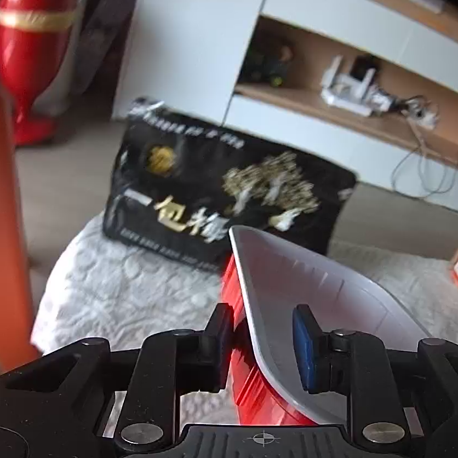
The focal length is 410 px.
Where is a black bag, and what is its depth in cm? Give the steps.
Position in the image: (189, 178)
Edges: (115, 163), (330, 237)
Span in the image = √((330 - 115)² + (237 - 163)²) = 227 px
Physical span ≈ 23.7 cm
Depth = focal length · physical span / span in the image = 410 · 23.7 / 227 = 42.8 cm
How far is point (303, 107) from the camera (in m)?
1.651
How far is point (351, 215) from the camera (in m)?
1.589
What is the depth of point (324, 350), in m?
0.097
